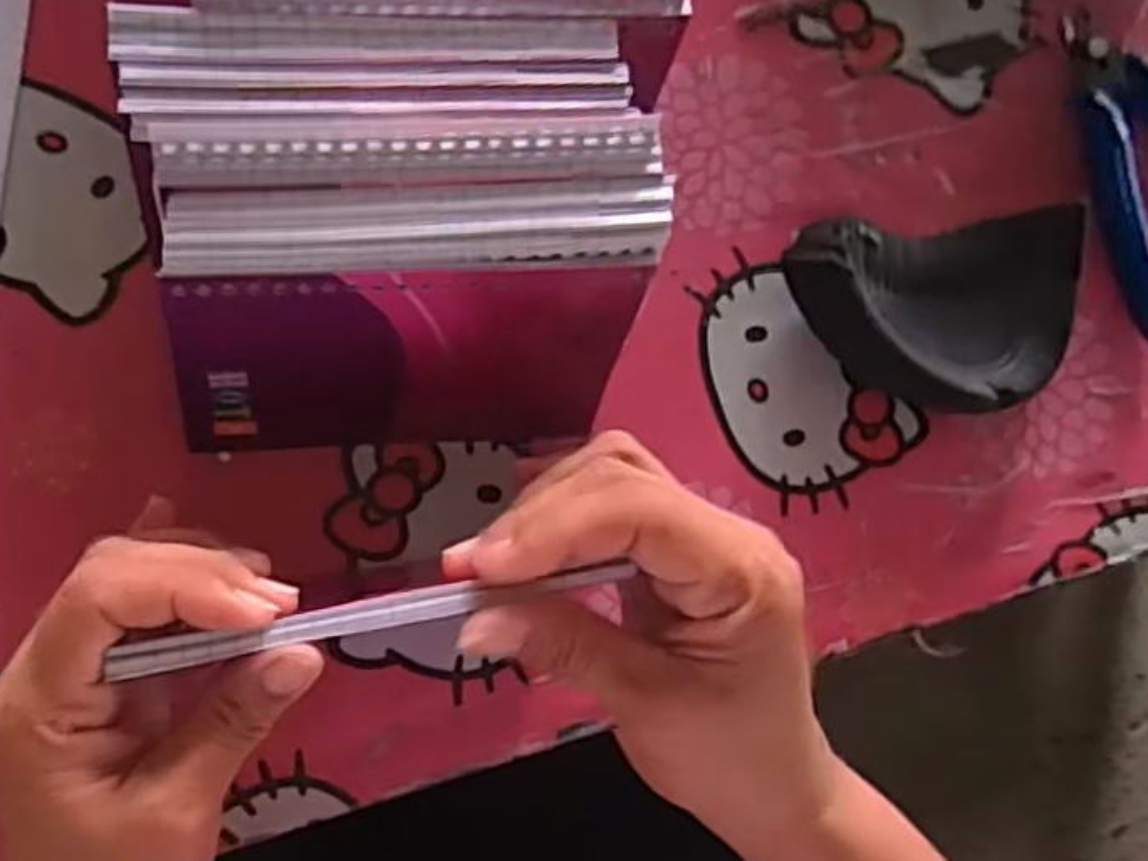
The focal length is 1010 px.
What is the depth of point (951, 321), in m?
0.33
